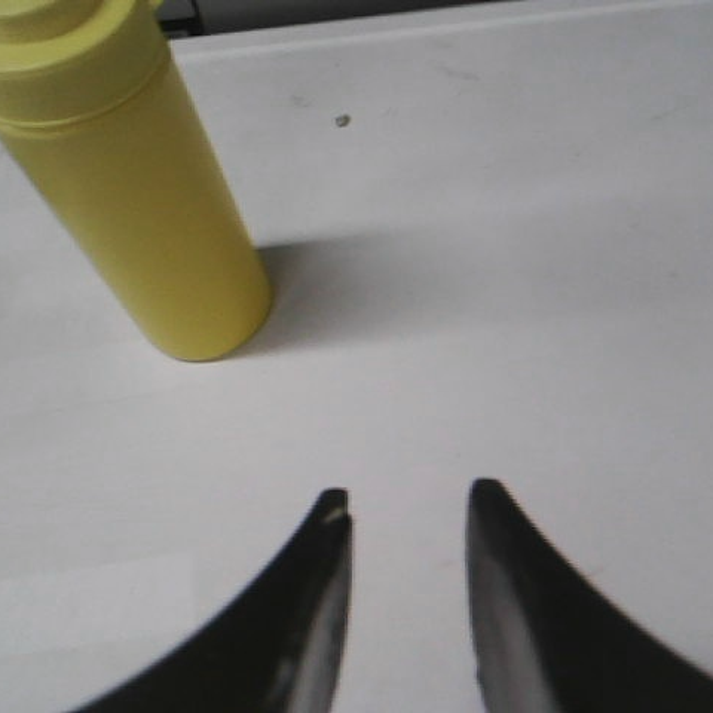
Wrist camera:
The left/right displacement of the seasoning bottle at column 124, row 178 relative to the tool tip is 9.6 cm to the left.
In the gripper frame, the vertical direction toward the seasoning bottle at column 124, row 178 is up.
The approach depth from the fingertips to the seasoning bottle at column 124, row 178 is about 14.3 cm.
